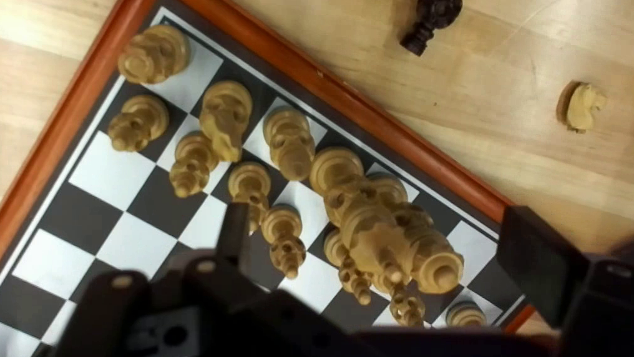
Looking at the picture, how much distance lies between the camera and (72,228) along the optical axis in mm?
292

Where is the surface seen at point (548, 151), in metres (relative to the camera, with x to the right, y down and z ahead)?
(0.169, -0.020, 0.345)

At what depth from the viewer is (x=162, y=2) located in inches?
10.10

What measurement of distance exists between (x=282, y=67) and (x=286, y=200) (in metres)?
0.087

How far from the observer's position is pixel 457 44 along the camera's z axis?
0.309 meters

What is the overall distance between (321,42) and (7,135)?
21.1 cm

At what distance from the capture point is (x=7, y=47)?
267 mm

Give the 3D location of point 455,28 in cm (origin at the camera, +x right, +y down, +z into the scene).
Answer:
(9.1, -9.9, 30.5)

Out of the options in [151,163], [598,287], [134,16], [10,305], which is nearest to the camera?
[598,287]

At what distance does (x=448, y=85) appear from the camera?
0.317 m

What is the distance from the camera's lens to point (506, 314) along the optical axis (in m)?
0.363

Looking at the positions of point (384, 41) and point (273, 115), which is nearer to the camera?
point (273, 115)

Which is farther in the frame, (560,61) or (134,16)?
(560,61)

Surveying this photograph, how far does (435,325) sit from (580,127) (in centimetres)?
17.8

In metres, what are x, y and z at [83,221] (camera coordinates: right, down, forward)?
(-0.153, 0.028, 0.292)

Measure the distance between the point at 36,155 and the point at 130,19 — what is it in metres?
0.105

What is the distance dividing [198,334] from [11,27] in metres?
0.252

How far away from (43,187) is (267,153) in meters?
0.144

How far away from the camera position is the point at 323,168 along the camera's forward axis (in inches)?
11.40

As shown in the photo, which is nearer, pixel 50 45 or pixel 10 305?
pixel 50 45

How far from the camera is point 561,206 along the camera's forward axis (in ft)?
1.187

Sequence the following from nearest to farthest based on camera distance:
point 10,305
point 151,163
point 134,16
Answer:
point 134,16, point 151,163, point 10,305

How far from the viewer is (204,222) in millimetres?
303
